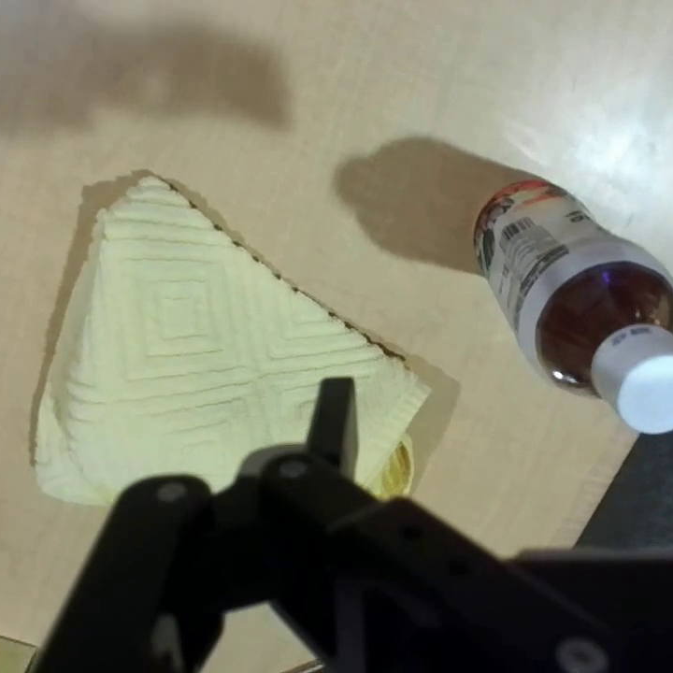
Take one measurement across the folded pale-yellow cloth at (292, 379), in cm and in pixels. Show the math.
Physical size ≈ 21.8 cm
Endpoints: (60, 327), (422, 409)
Apparent size = √((422 − 60)² + (409 − 327)²) = 371 px
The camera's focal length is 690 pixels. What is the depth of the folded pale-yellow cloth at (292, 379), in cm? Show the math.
Distance = focal length × physical size ÷ apparent size = 690 × 21.8 ÷ 371 = 40.5 cm
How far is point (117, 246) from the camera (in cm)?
35.2
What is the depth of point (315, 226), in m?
0.41
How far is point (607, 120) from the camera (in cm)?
39.2
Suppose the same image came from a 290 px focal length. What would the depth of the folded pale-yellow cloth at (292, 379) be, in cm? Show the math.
Distance = focal length × physical size ÷ apparent size = 290 × 21.8 ÷ 371 = 17.0 cm
